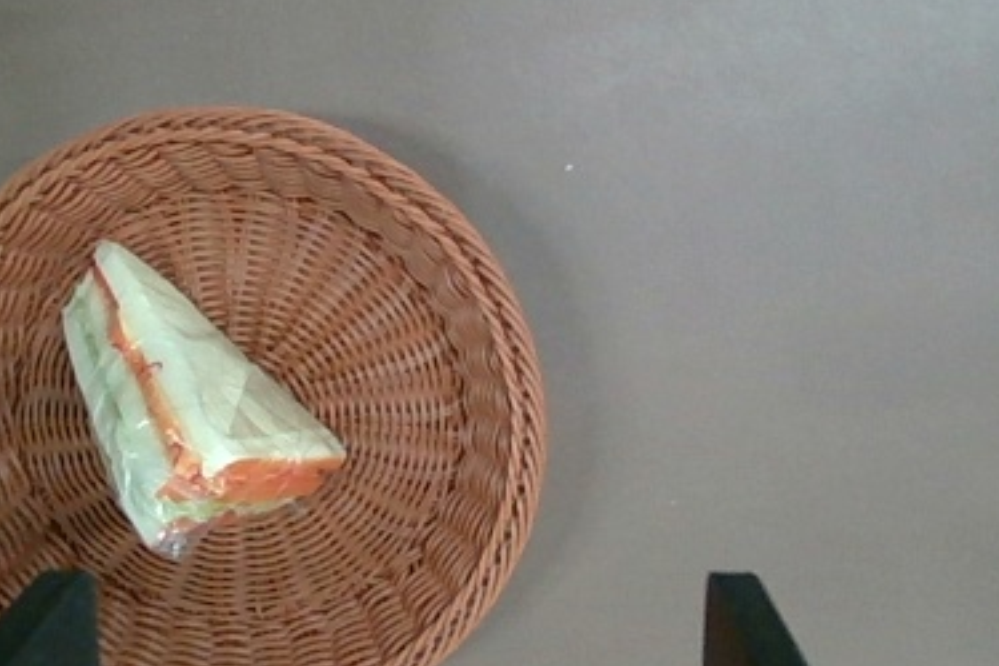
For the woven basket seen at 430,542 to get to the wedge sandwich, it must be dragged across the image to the left.
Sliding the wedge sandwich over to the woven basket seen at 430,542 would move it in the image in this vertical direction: down.
